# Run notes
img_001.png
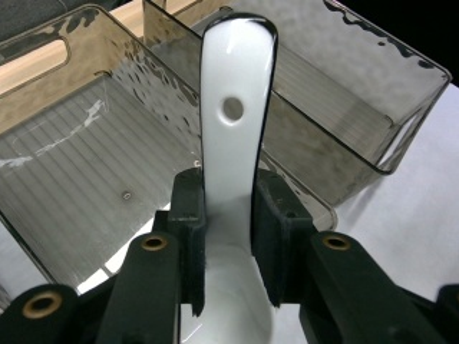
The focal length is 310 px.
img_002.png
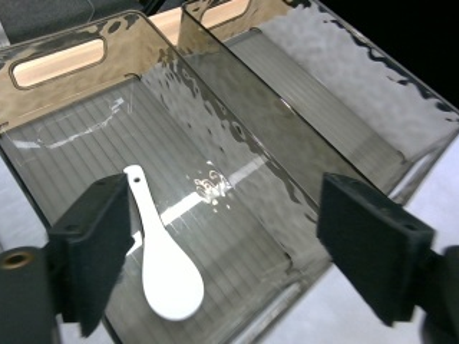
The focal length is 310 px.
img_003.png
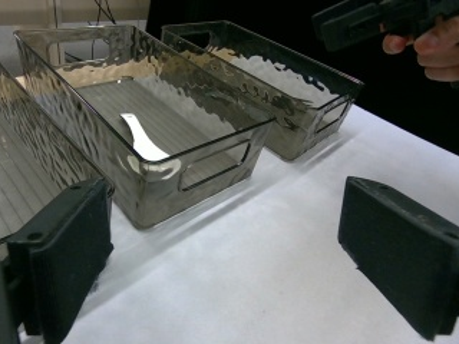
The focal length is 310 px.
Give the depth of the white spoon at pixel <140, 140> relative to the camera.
0.321 m

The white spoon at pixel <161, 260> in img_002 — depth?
0.232 m

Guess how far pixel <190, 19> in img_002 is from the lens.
0.288 m

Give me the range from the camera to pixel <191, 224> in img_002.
0.268 m

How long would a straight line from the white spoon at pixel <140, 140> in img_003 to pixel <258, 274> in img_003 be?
0.178 m

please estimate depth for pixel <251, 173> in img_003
0.344 m

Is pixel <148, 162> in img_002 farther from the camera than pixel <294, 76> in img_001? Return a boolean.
false

